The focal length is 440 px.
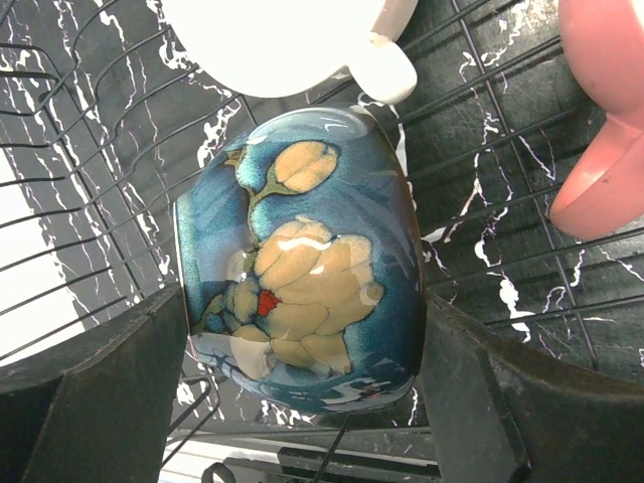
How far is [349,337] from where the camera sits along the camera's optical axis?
11.9cm

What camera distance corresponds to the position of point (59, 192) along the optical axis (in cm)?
38.2

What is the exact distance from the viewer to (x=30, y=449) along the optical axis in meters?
0.060

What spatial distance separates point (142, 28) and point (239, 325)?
242 millimetres

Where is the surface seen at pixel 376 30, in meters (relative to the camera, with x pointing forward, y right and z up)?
(0.152, 0.019, 0.073)

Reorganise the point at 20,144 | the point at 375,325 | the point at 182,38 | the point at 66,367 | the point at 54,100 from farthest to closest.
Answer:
the point at 20,144, the point at 54,100, the point at 182,38, the point at 375,325, the point at 66,367

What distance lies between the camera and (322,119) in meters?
0.136

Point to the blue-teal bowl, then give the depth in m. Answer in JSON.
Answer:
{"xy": [311, 262], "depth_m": 0.117}

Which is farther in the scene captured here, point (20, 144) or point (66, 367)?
point (20, 144)

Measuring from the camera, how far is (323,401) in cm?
13.0

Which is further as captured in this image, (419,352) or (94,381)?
(419,352)

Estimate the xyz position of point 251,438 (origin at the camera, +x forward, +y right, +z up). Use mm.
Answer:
(369, -61, -169)

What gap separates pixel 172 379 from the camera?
125 mm

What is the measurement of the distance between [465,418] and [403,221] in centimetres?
5.2

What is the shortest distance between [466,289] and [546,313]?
0.039m

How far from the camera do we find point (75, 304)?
43.4 centimetres

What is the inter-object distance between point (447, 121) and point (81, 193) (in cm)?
31.1

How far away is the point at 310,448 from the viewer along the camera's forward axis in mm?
337
